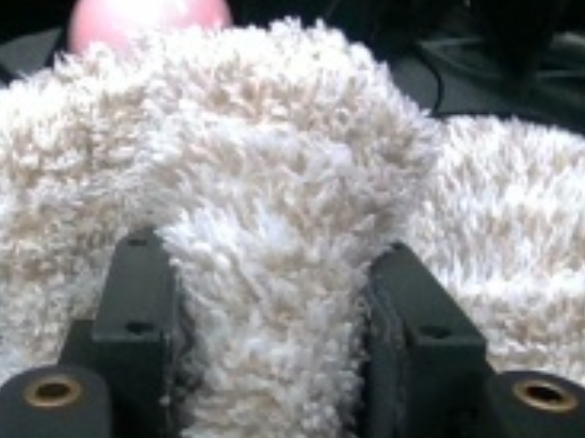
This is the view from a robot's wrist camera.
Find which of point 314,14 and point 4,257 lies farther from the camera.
point 314,14

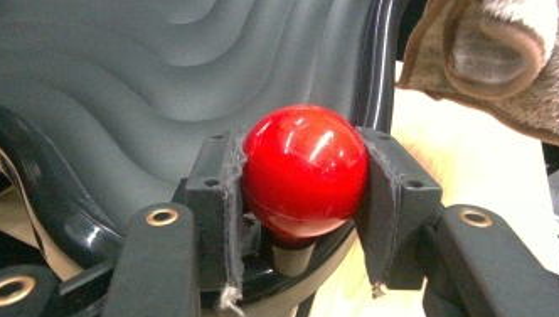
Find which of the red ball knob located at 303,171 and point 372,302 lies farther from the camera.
point 372,302

